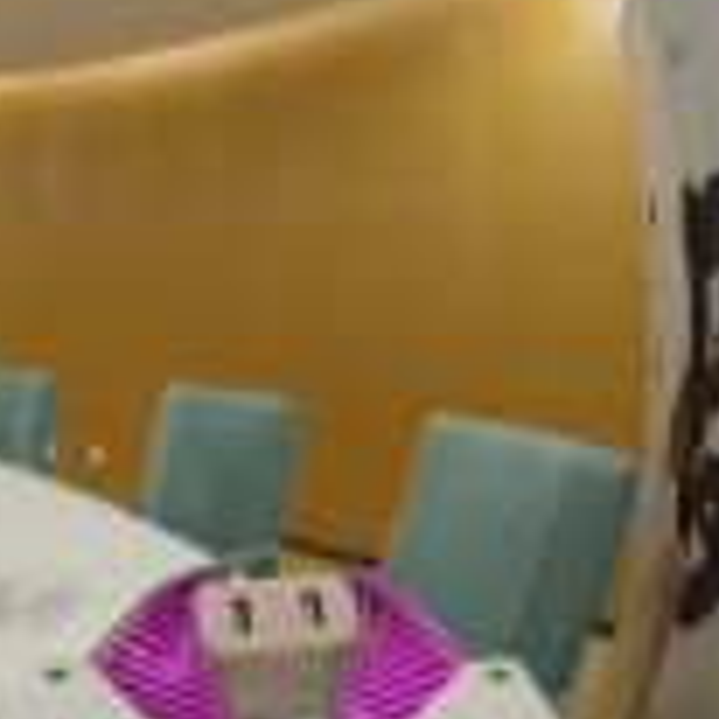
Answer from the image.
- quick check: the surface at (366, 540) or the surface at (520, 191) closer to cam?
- The surface at (520, 191).
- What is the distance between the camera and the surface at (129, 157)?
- About 3.20 m.
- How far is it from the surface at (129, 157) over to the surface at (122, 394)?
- About 1.38 m.
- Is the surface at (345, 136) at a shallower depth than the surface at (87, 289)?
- Yes.
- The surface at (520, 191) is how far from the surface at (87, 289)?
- About 2.41 m.
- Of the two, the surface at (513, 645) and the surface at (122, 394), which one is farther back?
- The surface at (122, 394).
